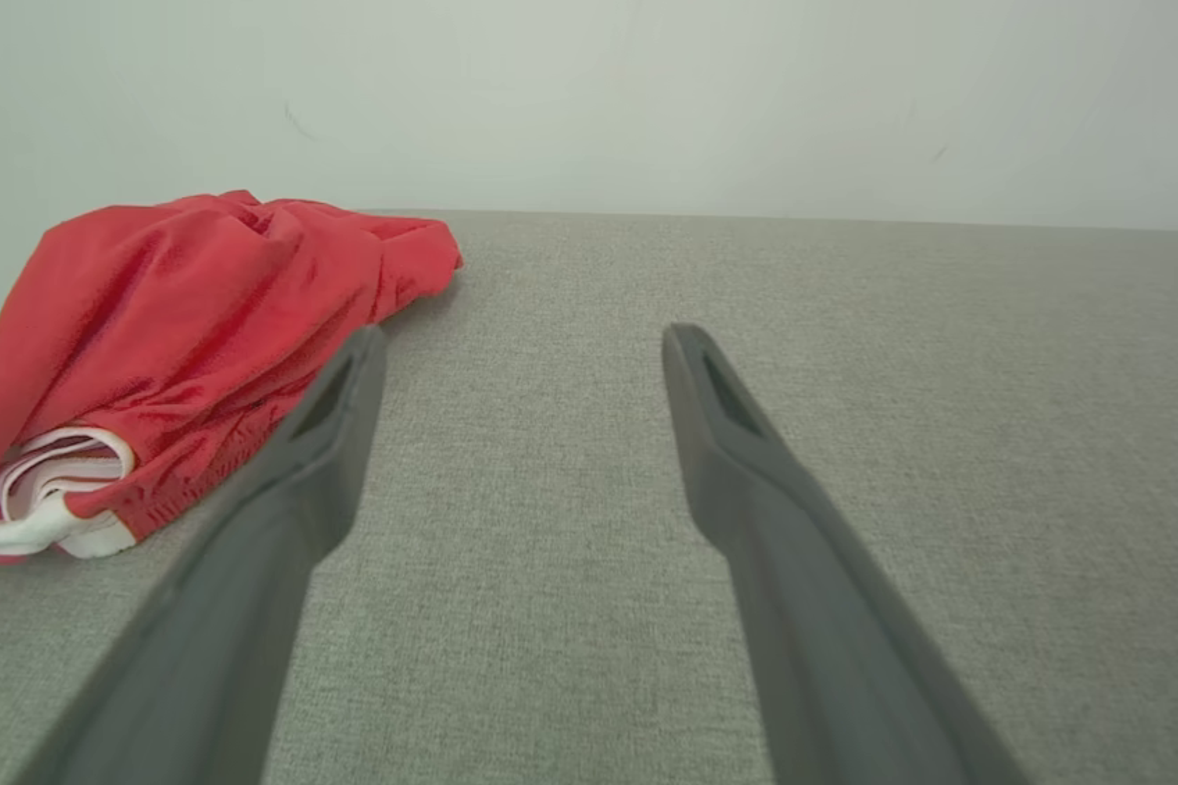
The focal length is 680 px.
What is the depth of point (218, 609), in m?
0.064
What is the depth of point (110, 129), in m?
0.693
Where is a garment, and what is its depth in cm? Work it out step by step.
Location: (185, 307)
Opposite edges: (19, 278), (205, 492)
Span in the image = sqrt((205 - 19)**2 + (492 - 278)**2) = 284 px
True span ~ 10.4 cm
Distance from the camera = focal length * true span / span in the image = 680 * 10.4 / 284 = 24.9 cm
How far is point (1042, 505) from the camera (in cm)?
23.8
